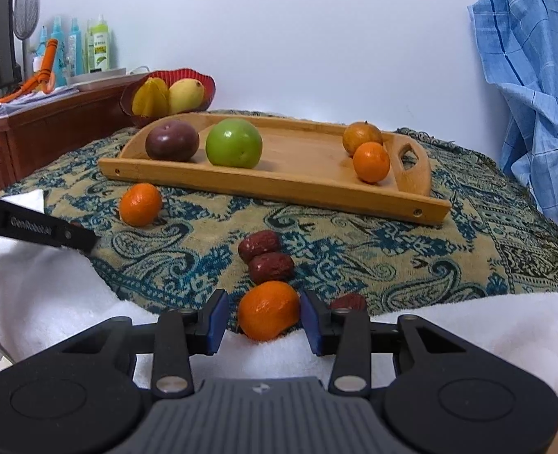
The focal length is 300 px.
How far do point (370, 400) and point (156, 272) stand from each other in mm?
193

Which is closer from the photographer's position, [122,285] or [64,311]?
[64,311]

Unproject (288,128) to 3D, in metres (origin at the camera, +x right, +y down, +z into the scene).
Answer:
(0.017, -0.164, 0.497)

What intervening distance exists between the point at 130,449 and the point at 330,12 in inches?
33.08

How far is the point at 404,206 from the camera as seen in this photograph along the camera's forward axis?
0.853 ft

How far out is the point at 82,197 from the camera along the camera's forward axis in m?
0.295

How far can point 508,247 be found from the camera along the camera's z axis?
244mm

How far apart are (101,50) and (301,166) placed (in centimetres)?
74.3

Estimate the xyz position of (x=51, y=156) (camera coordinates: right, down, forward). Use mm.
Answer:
(-456, -141, 480)

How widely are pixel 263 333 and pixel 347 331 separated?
5.9 centimetres

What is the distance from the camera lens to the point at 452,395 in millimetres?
49

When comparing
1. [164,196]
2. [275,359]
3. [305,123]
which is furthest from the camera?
[305,123]

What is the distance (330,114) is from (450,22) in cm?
42.9

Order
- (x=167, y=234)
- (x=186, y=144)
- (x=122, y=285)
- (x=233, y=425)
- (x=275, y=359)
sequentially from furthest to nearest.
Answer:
1. (x=186, y=144)
2. (x=167, y=234)
3. (x=122, y=285)
4. (x=275, y=359)
5. (x=233, y=425)

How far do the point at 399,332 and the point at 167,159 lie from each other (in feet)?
1.021

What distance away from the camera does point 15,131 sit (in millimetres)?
376

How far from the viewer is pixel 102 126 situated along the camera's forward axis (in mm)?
595

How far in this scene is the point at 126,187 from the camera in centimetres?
31.5

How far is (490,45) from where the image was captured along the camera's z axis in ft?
1.689

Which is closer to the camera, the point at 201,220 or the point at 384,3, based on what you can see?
the point at 201,220

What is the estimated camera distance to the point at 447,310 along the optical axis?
6.48 inches

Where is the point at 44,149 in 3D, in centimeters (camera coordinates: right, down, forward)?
(-46.0, -15.3, 45.7)

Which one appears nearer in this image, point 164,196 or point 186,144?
point 164,196
